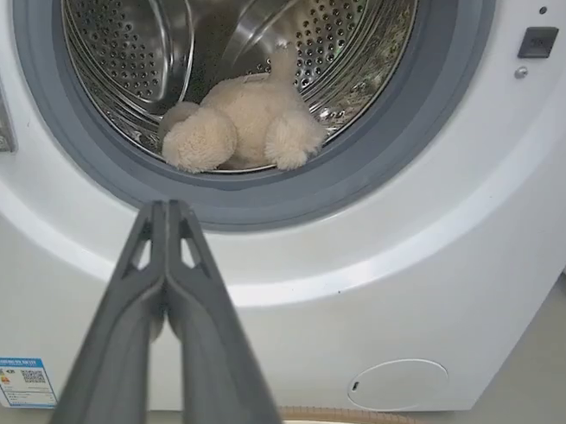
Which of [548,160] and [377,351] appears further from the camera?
[377,351]

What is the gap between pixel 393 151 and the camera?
37.4 cm

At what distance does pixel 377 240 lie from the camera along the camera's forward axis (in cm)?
43.2

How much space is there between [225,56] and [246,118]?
0.895ft

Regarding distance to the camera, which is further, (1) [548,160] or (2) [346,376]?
(2) [346,376]

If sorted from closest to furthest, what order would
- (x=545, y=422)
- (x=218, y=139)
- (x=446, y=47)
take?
1. (x=446, y=47)
2. (x=218, y=139)
3. (x=545, y=422)

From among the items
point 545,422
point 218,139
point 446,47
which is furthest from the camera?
point 545,422

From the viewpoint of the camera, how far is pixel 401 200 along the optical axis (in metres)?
0.410

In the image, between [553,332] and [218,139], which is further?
[553,332]

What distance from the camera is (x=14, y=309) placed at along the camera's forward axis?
39.0 centimetres

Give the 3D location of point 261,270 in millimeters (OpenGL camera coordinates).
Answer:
(-24, -59, -432)

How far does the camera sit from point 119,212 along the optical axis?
1.205 feet

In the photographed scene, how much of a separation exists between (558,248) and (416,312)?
0.134 metres

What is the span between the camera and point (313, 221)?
1.339 ft

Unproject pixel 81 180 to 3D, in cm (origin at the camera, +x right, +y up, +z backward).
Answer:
(-17.5, 2.6, -34.1)

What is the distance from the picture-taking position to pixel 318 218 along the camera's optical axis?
1.337ft

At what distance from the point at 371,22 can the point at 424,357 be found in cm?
49.1

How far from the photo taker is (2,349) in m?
0.424

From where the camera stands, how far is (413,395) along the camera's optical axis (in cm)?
57.0

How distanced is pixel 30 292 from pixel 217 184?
0.719 feet

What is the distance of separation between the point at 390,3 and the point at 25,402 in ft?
2.514

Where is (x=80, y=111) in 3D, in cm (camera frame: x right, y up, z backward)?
(-16.8, 8.4, -32.3)

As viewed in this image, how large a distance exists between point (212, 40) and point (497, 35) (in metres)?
0.442
